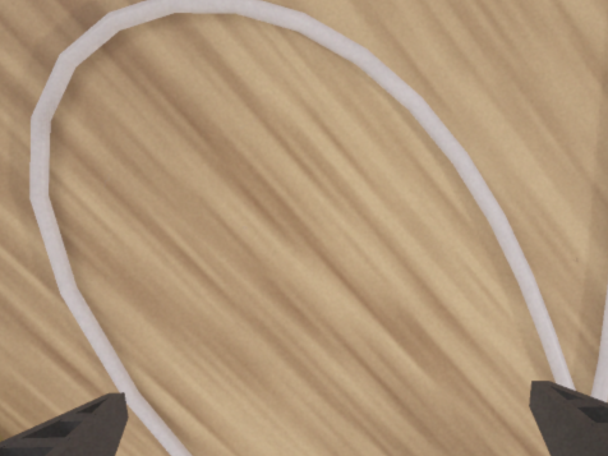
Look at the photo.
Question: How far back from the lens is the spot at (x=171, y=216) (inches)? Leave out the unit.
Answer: 6.0

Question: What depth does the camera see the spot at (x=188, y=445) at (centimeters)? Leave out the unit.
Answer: 17.5

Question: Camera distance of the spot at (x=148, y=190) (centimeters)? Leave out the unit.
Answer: 15.0

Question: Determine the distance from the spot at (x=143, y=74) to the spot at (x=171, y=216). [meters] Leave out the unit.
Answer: 0.039

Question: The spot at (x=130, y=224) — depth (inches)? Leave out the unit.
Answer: 6.0

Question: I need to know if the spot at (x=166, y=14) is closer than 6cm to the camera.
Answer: No

